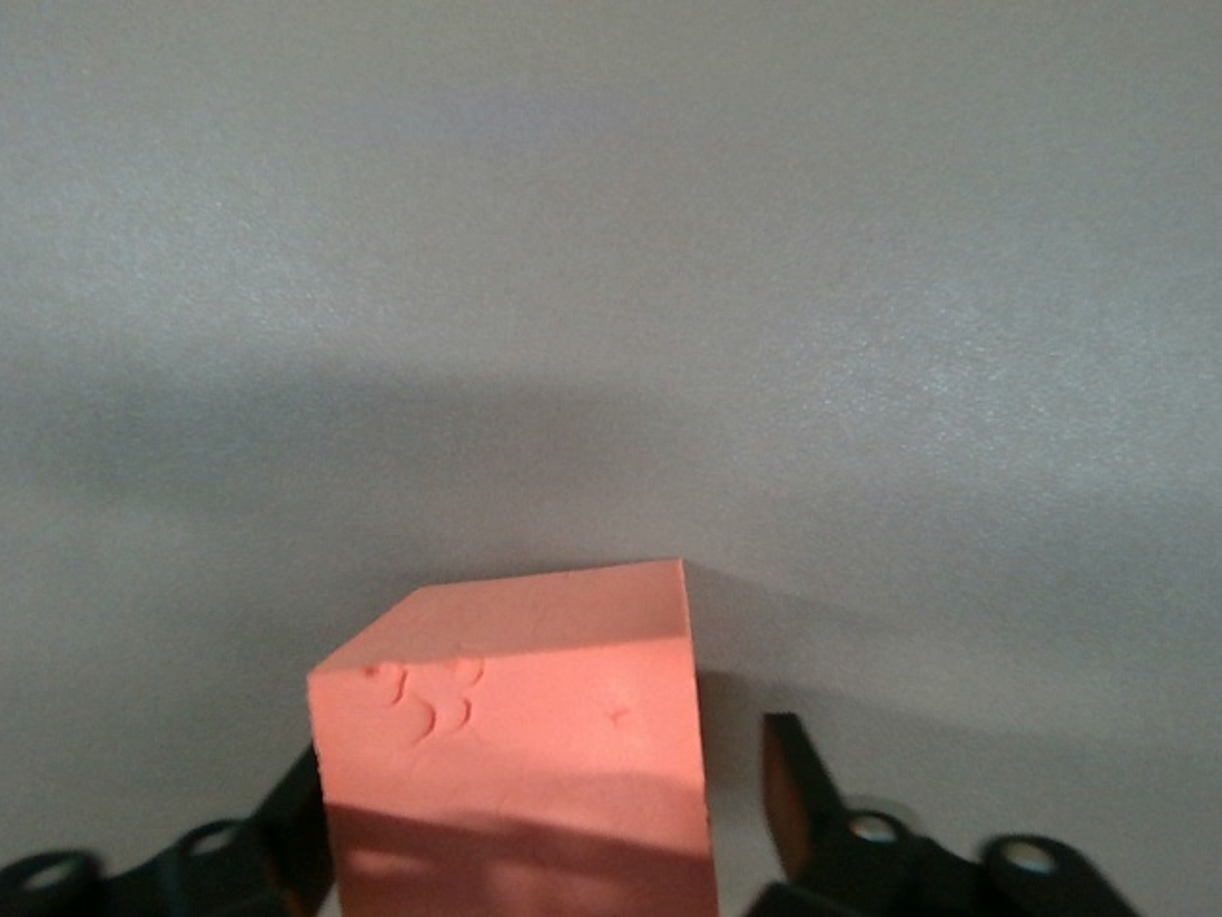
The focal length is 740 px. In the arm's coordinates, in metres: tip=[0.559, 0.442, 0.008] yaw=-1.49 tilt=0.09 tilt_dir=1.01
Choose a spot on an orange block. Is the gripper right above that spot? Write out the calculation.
Orange block: pixel (506, 726)
Where the gripper would land: (567, 730)
Error right in the picture ≈ -0.002 m
Error up in the picture ≈ 0.022 m
Picture right, in the arm's axes = (cos(yaw), sin(yaw)) = (cos(-1.49), sin(-1.49)) = (0.081, -0.997)
Picture up, in the arm's axes = (-sin(yaw), cos(yaw)) = (0.997, 0.081)
Move = error right · picture right + error up · picture up = -0.002 · (0.081, -0.997) + 0.022 · (0.997, 0.081) = (0.022, 0.004) m
Target = tip + move = (0.559, 0.442) + (0.022, 0.004) = (0.581, 0.446) m
Length of the move = √(0.022² + 0.004²) = 0.022 m
Lined up (within 0.02 m)? 0.022 ≥ 0.02, so no
